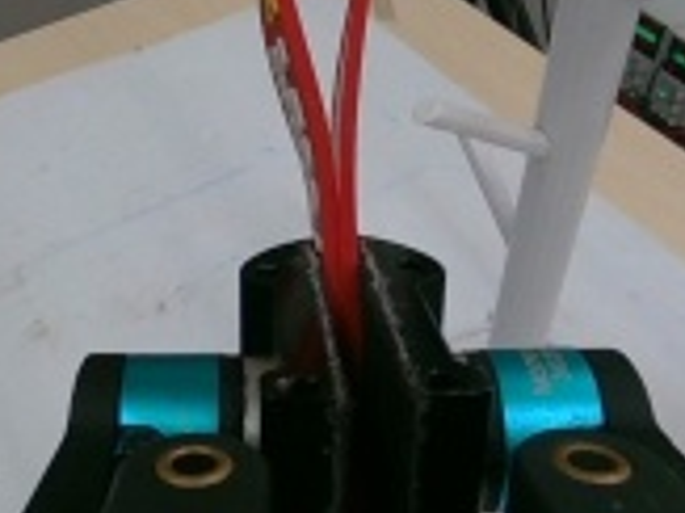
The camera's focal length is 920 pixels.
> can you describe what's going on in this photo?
a black gripper with shiny blue bands is over a pale wooden table covered by a big white sheet, and a red cable-like thing runs up from its jaws. a white post with a peg sticking out of its side stands on the right. some dark equipment with green bits shows in the top right corner.
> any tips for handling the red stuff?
it looks thin and bendy, so hold it firmly but don't kink it or yank on it.
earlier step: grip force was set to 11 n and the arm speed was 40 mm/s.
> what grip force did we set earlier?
the grip force was set to 11 n.
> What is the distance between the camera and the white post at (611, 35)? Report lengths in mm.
238 millimeters.
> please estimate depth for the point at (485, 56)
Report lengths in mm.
531 millimeters.
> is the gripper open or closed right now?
mostly closed, around something red
